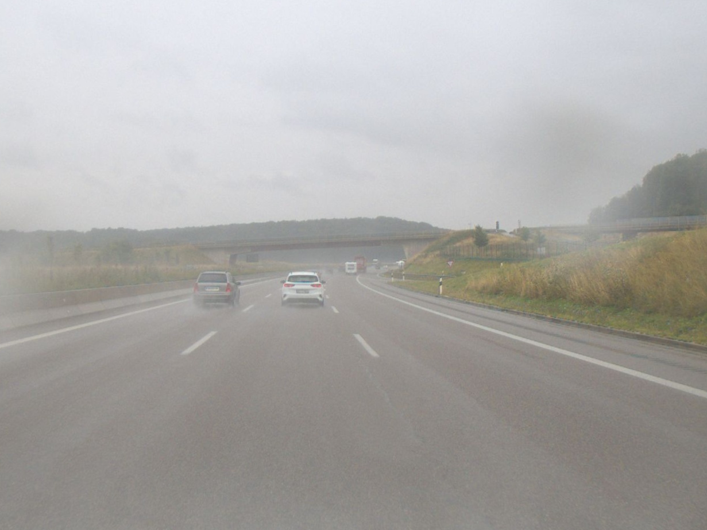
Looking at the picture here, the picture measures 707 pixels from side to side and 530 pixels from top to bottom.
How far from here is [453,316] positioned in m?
32.1

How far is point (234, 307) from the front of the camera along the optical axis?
35759 millimetres

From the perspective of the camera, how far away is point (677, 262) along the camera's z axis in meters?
33.6

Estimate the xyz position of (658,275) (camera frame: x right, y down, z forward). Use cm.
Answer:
(1061, 37, 3278)

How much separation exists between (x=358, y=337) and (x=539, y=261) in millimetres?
36226

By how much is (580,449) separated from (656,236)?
34640 millimetres

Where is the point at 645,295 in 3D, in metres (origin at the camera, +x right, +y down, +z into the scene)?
(10.06, 1.00, 32.49)

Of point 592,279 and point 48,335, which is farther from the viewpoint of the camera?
point 592,279

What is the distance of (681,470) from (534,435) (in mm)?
1693

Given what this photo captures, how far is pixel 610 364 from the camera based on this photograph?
627 inches

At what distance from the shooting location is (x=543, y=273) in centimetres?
4511

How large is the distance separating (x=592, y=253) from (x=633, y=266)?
457cm

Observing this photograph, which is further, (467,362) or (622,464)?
(467,362)

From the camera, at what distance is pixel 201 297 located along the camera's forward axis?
35.5m

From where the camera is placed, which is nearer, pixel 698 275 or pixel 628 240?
pixel 698 275

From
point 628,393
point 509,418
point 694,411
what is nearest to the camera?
point 509,418

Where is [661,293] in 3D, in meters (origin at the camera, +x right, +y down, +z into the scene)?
(10.11, 0.89, 30.94)

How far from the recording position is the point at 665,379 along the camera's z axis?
13694 millimetres

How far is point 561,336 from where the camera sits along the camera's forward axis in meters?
22.6

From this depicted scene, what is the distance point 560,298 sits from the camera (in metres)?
40.6

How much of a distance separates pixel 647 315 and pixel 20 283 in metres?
19.6

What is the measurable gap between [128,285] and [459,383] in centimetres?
2869

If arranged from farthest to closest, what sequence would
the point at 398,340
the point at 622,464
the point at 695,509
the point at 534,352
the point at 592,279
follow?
the point at 592,279, the point at 398,340, the point at 534,352, the point at 622,464, the point at 695,509
